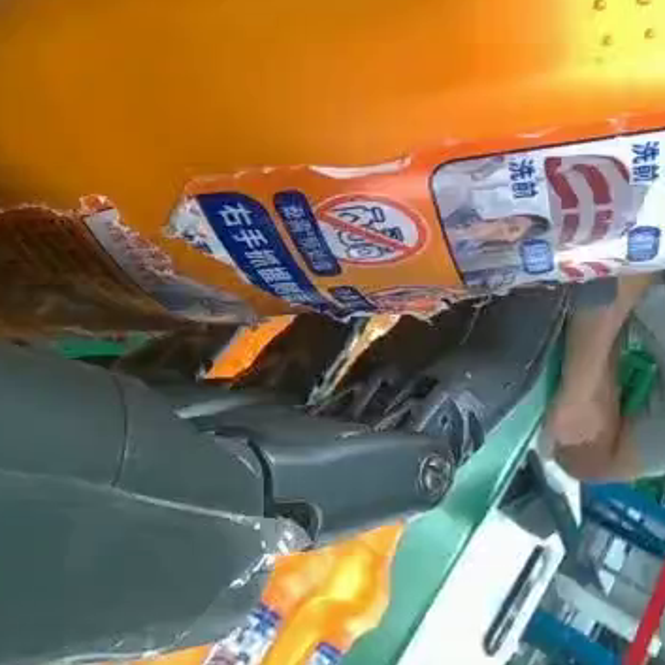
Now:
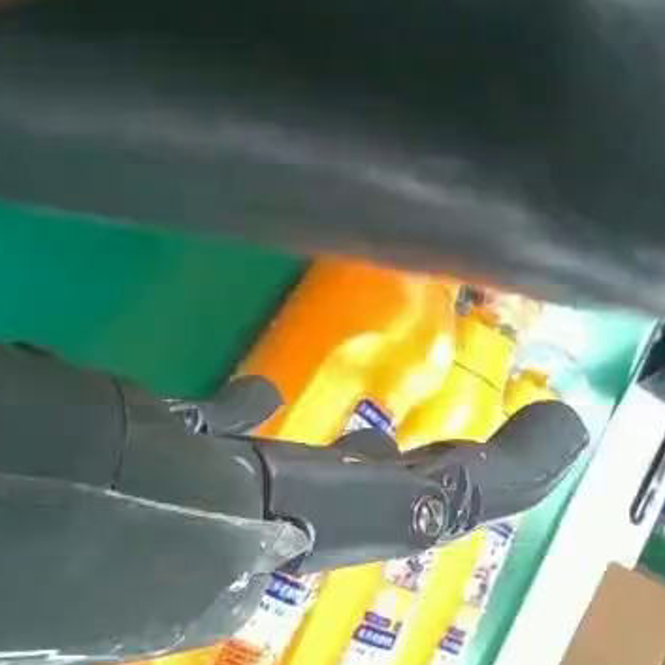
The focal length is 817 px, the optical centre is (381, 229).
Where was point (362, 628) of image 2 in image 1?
out of view
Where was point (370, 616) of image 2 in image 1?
out of view
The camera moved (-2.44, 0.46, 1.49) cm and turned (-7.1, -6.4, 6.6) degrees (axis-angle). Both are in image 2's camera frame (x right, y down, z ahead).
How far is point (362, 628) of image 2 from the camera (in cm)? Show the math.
In image 1: out of view, so can't triangulate
Depth ≈ 39.7 cm
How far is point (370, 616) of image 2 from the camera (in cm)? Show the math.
In image 1: out of view, so can't triangulate
Depth ≈ 40.1 cm
